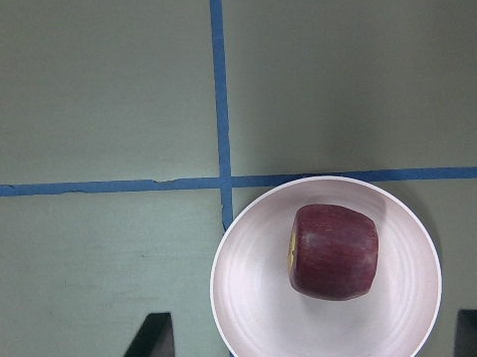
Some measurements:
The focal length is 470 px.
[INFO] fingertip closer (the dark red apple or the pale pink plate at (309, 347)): dark red apple
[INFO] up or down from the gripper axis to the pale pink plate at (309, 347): down
